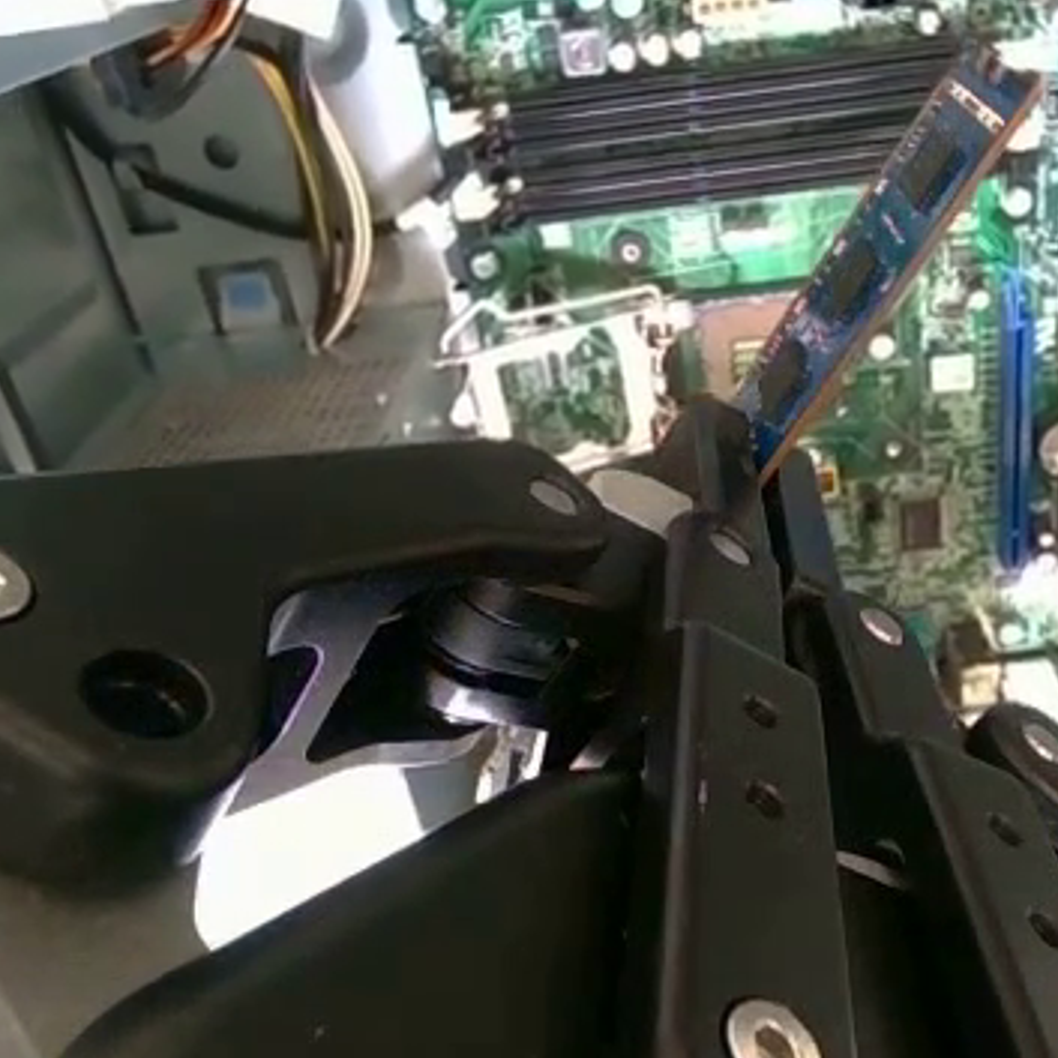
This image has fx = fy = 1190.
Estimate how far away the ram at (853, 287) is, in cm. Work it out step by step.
Actual size ≈ 5.3 cm
Endpoints: (756, 428), (1007, 66)
Size in the image = √((1007 - 756)² + (428 - 66)²) = 441 px
Depth = focal length × actual size / size in the image = 1190 × 5.3 / 441 = 14.3 cm
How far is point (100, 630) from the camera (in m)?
0.072
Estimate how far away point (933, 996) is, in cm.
8.0
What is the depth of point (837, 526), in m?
0.399
